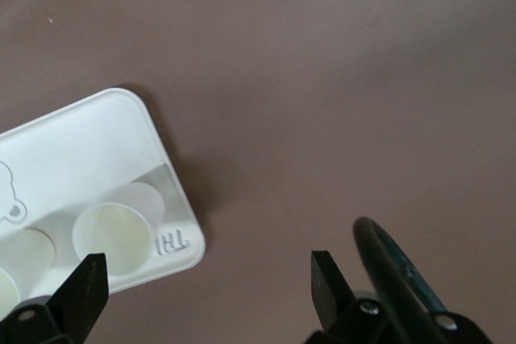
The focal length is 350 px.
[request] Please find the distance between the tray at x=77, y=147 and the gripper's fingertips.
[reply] Something like 275 mm.
